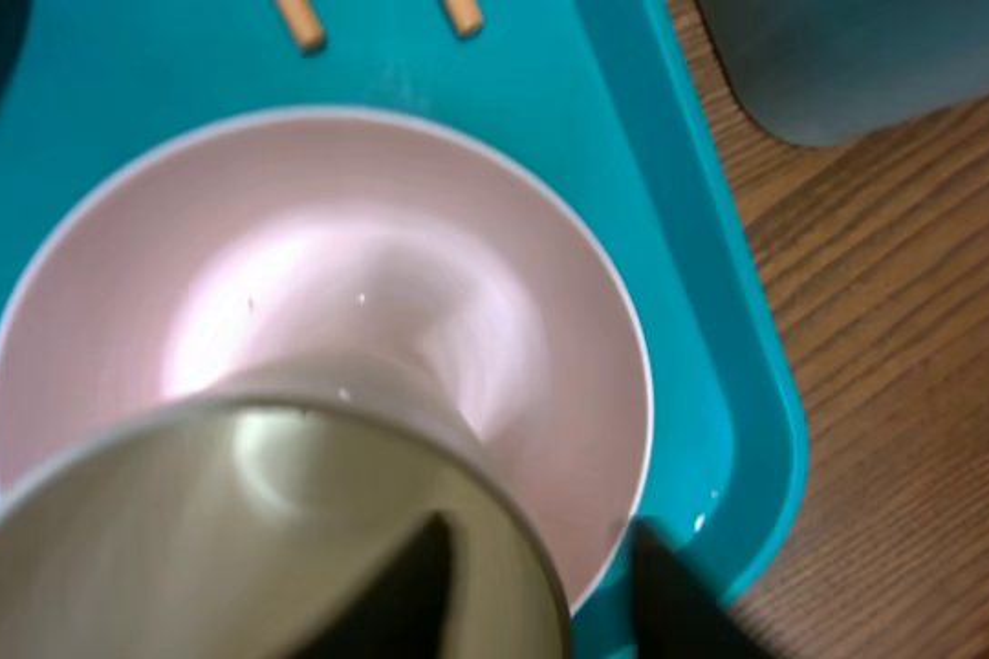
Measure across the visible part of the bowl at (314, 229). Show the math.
True span ≈ 12.2 cm
Edge pixels: (23, 271), (651, 393)
Span in pixels = √((651 − 23)² + (393 − 271)²) = 640 px
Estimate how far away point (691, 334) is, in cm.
17.6
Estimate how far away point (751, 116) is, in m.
0.171
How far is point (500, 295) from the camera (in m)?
0.155
